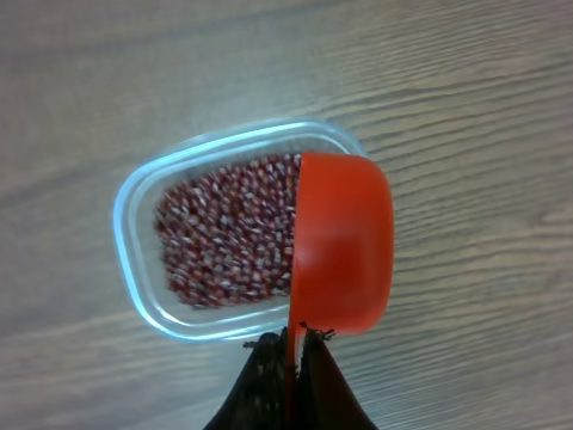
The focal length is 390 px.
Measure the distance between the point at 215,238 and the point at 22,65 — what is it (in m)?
0.210

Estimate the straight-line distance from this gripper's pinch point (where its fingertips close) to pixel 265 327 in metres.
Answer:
0.143

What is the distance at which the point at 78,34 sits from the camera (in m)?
0.302

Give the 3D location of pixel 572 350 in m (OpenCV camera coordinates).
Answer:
(0.226, 0.107, 0.295)

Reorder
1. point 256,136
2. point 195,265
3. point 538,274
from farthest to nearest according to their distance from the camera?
point 538,274 > point 195,265 > point 256,136

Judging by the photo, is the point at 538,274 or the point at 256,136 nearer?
the point at 256,136

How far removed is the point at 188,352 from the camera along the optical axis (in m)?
0.302

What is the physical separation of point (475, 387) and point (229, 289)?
0.209 metres

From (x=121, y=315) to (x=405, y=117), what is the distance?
0.878ft

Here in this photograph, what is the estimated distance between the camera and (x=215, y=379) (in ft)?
0.989

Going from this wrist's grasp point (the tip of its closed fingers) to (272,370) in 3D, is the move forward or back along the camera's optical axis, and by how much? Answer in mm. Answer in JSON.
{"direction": "back", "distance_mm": 23}

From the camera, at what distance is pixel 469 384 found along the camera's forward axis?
0.297 metres

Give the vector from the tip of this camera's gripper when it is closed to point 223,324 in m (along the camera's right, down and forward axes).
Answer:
(-0.040, 0.030, 0.136)

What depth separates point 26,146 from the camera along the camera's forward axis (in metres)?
0.303

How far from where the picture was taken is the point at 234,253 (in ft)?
0.839

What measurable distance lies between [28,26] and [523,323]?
0.449 meters

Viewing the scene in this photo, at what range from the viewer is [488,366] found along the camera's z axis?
0.297 metres

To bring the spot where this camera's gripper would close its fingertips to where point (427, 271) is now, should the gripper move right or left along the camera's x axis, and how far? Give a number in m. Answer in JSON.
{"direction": "right", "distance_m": 0.107}

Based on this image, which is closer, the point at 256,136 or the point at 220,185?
the point at 256,136

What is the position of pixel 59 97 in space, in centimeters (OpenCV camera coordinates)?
(-17.5, -9.1, 30.3)

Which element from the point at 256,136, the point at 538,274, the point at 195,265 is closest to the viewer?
the point at 256,136

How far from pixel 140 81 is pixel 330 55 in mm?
148

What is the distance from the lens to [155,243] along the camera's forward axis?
0.259 meters

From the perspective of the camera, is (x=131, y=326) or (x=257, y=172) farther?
(x=131, y=326)

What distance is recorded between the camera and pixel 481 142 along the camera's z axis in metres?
0.296

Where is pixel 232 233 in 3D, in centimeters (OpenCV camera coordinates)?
(-3.5, 1.2, 25.7)

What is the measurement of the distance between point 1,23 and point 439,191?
1.188 feet
